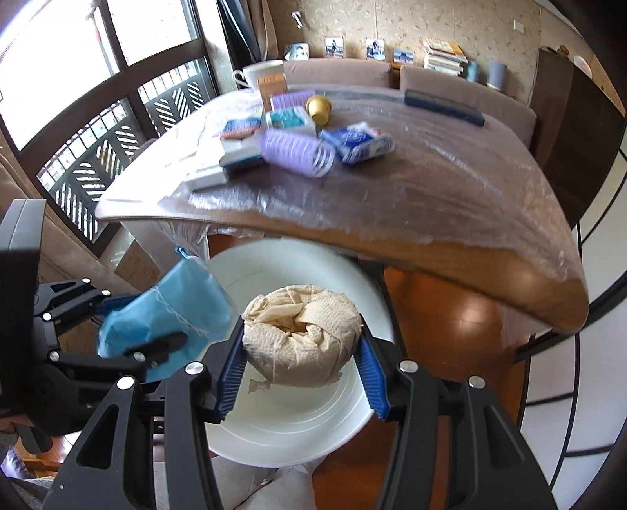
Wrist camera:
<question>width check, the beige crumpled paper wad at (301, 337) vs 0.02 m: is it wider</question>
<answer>yep</answer>
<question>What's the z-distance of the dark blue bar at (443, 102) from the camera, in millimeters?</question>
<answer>317 mm</answer>
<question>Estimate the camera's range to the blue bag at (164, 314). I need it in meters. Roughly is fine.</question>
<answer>0.15 m</answer>
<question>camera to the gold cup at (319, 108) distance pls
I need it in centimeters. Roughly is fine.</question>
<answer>29 cm</answer>
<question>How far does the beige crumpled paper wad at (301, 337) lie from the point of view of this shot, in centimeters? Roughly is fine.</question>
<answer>9 cm</answer>
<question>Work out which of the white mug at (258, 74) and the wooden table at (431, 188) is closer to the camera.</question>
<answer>the wooden table</answer>
